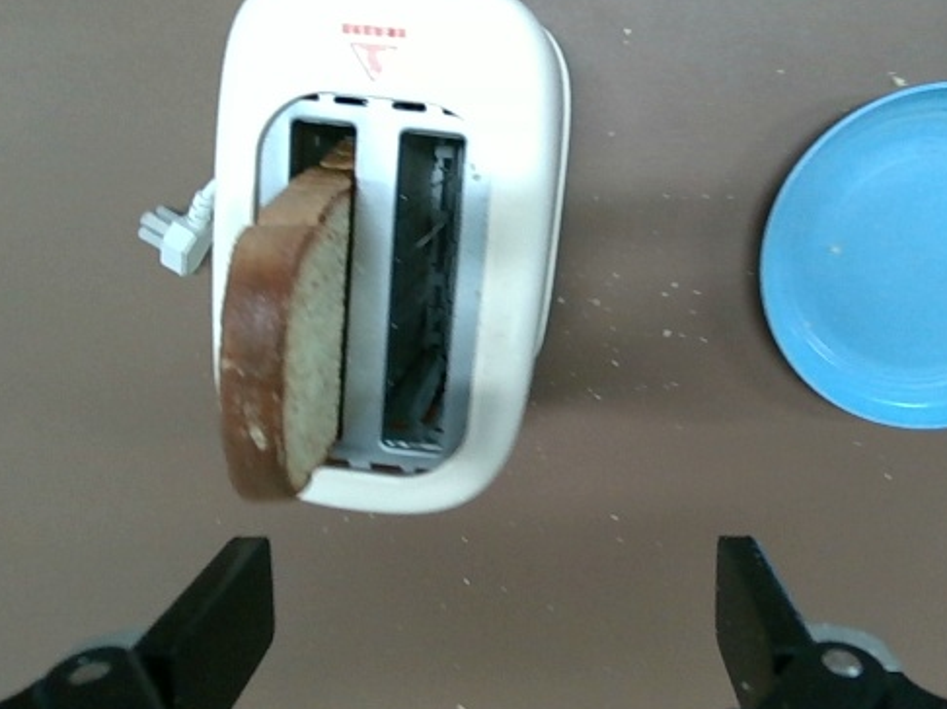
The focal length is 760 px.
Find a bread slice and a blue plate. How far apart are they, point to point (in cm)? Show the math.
Bread slice: at (285, 306), depth ≈ 22.3 cm
Blue plate: at (942, 269), depth ≈ 43.7 cm
Offset in the image plane ≈ 30.8 cm
Depth offset = 43.7 − 22.3 = 21.4 cm
Straight-line distance = √(offset in the image plane² + depth offset²) = √(30.8² + 21.4²) = 37.5 cm
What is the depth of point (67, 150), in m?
0.45
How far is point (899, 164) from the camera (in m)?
0.42
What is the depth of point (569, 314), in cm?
45.8
